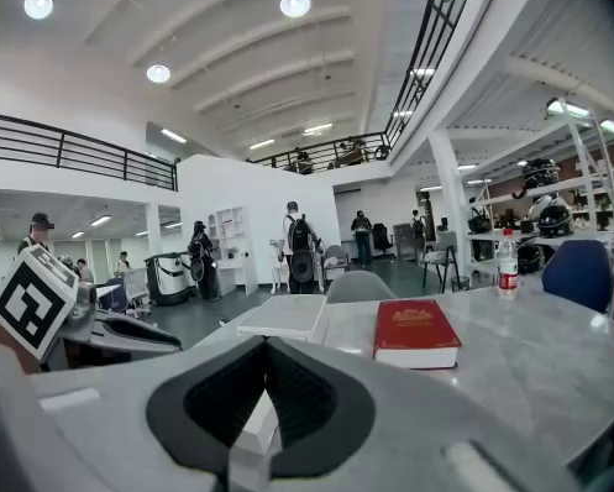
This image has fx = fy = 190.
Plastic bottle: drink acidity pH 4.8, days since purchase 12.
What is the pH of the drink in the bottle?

pH 4.8

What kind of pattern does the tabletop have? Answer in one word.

Marbled

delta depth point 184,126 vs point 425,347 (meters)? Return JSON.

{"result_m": 3.9}

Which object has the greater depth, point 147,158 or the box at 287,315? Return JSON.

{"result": "point 147,158"}

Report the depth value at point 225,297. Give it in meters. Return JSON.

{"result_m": 3.4}

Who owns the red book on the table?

I can't tell from the photo who owns it.

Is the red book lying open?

No, it is closed.

